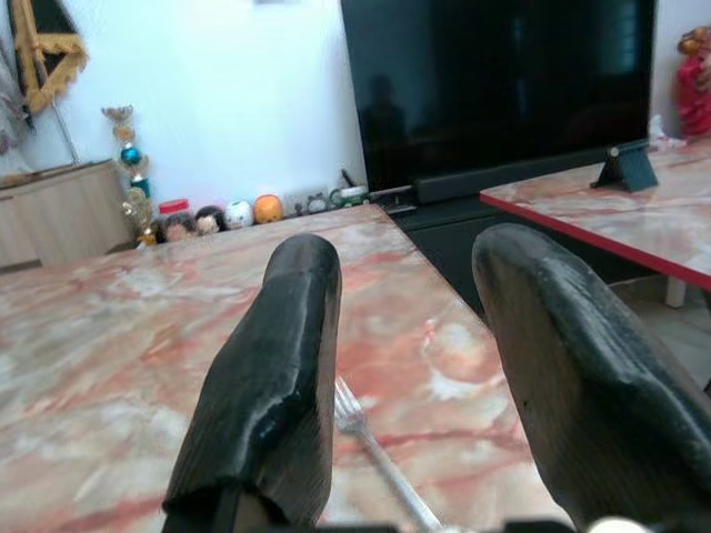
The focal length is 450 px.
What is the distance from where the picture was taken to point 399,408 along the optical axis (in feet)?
1.138

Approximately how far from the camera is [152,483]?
315mm

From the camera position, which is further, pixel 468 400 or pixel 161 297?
pixel 161 297

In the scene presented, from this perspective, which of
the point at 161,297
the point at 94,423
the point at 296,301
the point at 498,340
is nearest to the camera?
the point at 296,301

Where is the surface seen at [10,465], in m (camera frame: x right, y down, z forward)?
(-0.280, 0.171, 0.362)

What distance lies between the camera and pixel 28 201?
1.051 m

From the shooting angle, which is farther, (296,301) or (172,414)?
(172,414)

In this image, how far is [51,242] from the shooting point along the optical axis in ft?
3.647

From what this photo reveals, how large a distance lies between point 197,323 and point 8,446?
8.67 inches

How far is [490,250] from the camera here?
91 millimetres

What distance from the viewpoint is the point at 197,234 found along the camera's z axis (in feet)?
5.140

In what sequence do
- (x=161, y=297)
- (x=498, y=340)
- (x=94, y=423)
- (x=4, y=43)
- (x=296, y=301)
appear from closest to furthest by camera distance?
1. (x=296, y=301)
2. (x=498, y=340)
3. (x=94, y=423)
4. (x=161, y=297)
5. (x=4, y=43)

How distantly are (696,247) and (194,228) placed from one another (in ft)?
4.680

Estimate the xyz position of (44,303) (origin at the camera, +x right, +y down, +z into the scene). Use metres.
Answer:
(-0.520, 0.077, 0.743)

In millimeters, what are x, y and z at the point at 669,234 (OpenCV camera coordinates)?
(410, -30, 564)

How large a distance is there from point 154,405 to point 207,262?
1.392 feet

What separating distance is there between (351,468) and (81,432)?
0.833 feet

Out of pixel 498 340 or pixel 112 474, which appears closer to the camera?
pixel 498 340

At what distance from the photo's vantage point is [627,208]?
0.687 meters

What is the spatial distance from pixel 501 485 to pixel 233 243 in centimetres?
72.5

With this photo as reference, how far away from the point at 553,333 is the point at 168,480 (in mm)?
335

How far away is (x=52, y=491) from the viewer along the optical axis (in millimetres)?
326

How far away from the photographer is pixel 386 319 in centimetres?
49.0
